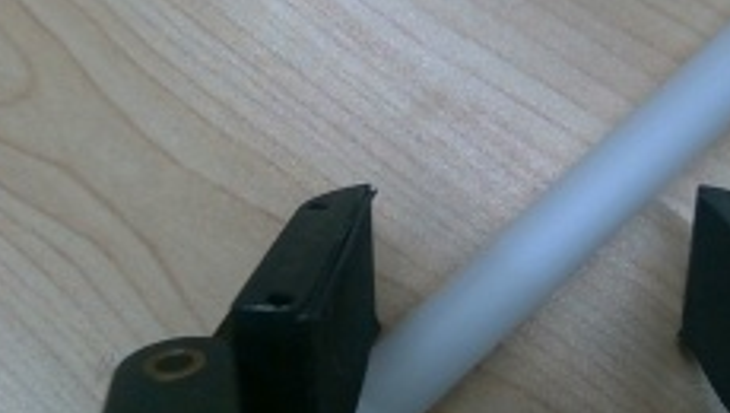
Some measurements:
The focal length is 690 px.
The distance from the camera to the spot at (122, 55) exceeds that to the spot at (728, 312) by 0.053 meters.
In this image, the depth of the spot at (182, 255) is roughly 0.120 meters.
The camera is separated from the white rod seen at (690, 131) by 0.101 meters.
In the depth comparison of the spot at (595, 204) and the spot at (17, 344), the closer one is the spot at (595, 204).
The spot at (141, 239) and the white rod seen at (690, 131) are 0.091 meters apart.
